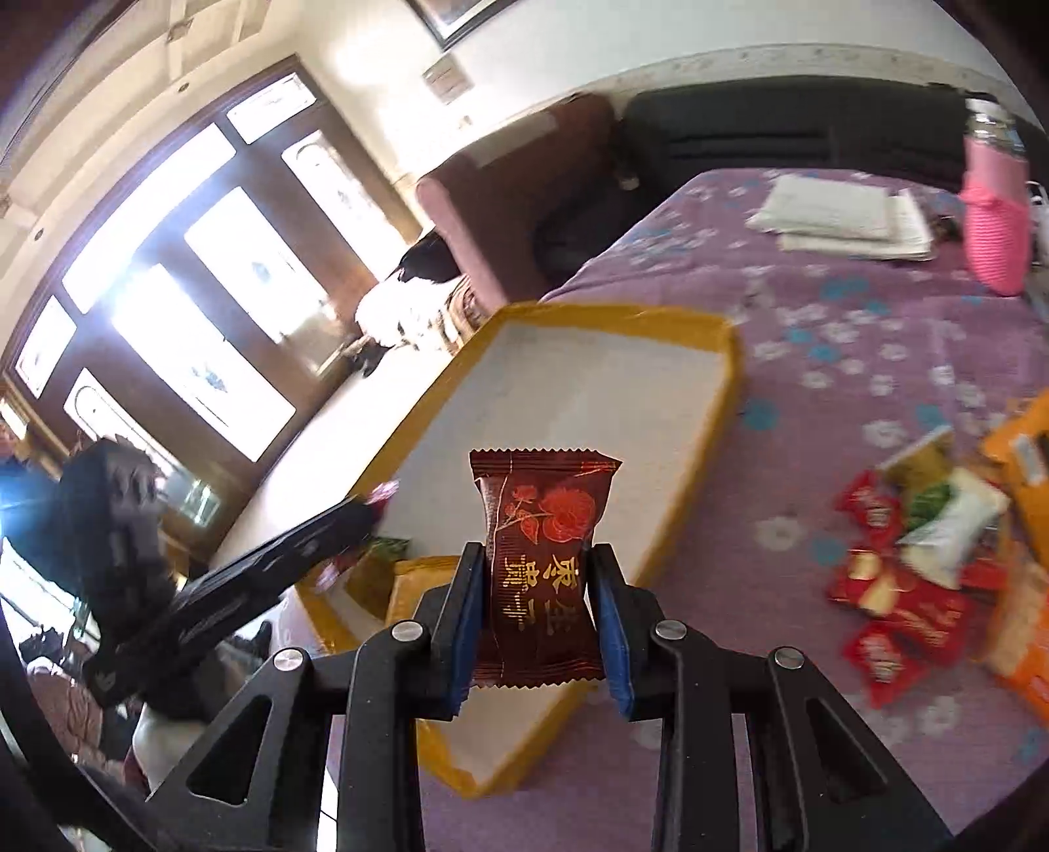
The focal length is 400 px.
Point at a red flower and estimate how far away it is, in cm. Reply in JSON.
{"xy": [570, 514], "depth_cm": 11.5}
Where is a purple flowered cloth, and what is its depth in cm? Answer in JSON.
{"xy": [819, 314], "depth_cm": 25.2}
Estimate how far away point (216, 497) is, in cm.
238.0
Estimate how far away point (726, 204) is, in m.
0.421
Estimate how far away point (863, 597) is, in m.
0.134
